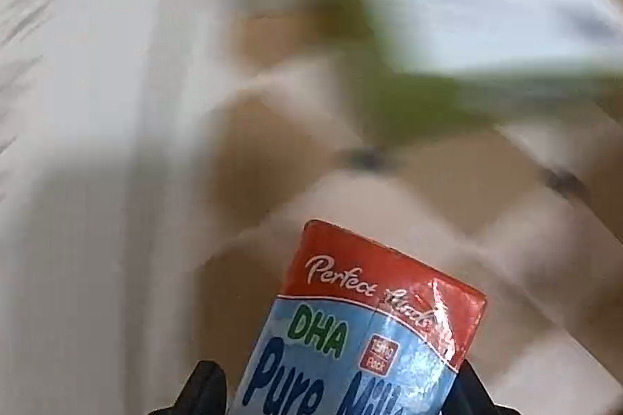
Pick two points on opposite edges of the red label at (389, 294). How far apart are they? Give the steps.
Actual size ≈ 4.4 cm
Edge pixels: (295, 255), (475, 330)
Size in the image = sqrt((475 - 295)^2 + (330 - 255)^2) = 195 px
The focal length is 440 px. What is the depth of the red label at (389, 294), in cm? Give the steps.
Depth = focal length * actual size / size in the image = 440 * 4.4 / 195 = 9.9 cm
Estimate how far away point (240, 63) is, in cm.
14.4
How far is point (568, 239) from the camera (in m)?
0.144
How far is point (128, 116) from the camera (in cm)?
14.0
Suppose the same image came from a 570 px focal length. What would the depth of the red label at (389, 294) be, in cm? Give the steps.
Depth = focal length * actual size / size in the image = 570 * 4.4 / 195 = 12.9 cm
